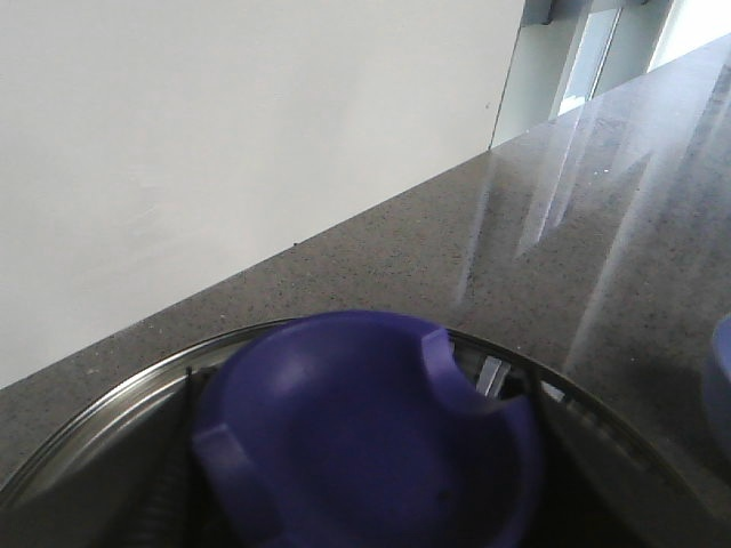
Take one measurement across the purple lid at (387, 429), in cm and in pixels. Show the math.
Actual span ≈ 5.5 cm
Endpoints: (194, 429), (537, 429)
Span in pixels = 537 - 194 = 343 px
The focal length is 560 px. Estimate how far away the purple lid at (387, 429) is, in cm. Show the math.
Depth = focal length × actual span / span in pixels = 560 × 5.5 / 343 = 9.0 cm
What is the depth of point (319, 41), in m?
0.41
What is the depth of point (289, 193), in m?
0.45
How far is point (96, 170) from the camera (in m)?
0.32
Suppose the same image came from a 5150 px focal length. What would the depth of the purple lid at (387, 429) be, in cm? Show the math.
Depth = focal length × actual span / span in pixels = 5150 × 5.5 / 343 = 82.6 cm
